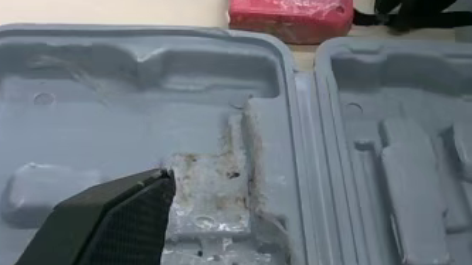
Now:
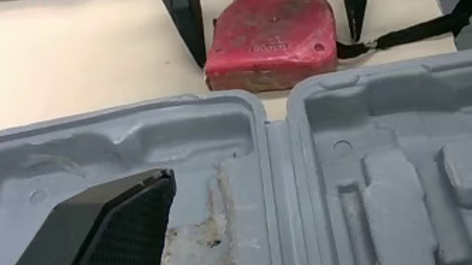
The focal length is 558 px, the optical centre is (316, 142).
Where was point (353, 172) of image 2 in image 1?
[369, 132]
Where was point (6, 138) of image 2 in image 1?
[21, 32]
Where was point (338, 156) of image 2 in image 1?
[350, 116]
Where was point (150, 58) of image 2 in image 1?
out of view
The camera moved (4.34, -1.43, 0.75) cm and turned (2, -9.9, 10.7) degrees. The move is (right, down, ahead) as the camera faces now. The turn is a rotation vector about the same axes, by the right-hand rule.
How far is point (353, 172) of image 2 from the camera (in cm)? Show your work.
In image 1: (369, 132)
Lens distortion: small
Corrected for the turn = (369, 132) rotated by (-2, 9.9, -10.7) degrees = (467, 132)
Parallax in x = 467 - 353 = 114 px
Pixels from centre = 467 - 316 = 151 px
Depth = (focal length * move right - pixels from centre * move ahead) / parallax = (558 * 4.34 - 151 * 0.75) / 114 = (2421.72 - 113.25) / 114 = 2308.47 / 114 = 20.2 cm
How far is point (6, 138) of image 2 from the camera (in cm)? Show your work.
In image 1: (21, 32)
Lens distortion: small
Corrected for the turn = (21, 32) rotated by (-2, 9.9, -10.7) degrees = (124, 103)
Parallax in x = 124 - 6 = 118 px
Pixels from centre = 124 - 316 = -192 px
Depth = (focal length * move right - pixels from centre * move ahead) / parallax = (558 * 4.34 - (-192) * 0.75) / 118 = (2421.72 - (-144)) / 118 = 2565.72 / 118 = 21.7 cm
